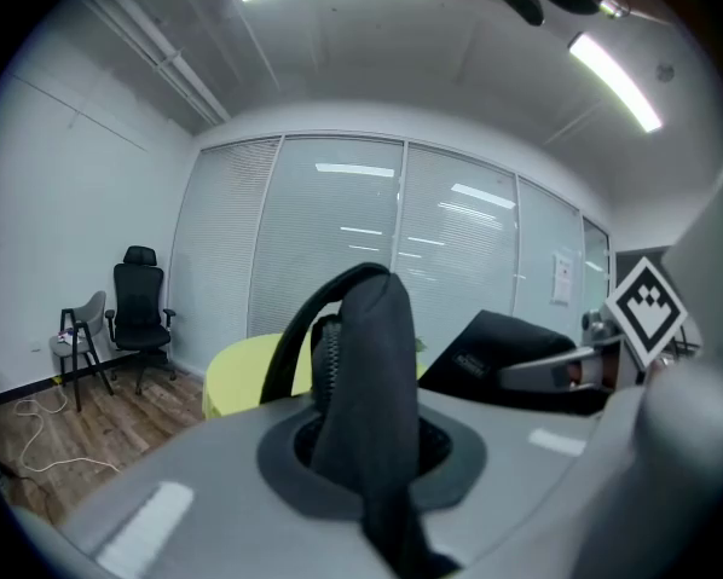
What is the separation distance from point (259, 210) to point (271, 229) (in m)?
0.217

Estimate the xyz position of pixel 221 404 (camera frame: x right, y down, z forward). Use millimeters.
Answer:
(-399, 329, 392)

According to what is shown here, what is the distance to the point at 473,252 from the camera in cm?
133.4

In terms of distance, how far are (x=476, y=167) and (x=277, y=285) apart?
2.031 meters

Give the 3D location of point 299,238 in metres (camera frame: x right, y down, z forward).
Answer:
(-0.481, -0.395, 1.343)

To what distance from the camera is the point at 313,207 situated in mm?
1344

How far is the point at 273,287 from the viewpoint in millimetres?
1341

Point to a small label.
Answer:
(469, 364)

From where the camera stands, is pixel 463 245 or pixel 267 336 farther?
pixel 463 245

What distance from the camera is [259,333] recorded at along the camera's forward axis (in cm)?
133.9

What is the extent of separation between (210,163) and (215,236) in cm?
88.7

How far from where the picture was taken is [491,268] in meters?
1.332

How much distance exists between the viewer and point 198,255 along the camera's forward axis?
135.6cm

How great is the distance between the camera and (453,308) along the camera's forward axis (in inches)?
52.52

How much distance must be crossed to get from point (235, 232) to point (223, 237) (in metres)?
0.138

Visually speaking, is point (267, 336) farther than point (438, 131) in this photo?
No

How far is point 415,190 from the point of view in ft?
4.385
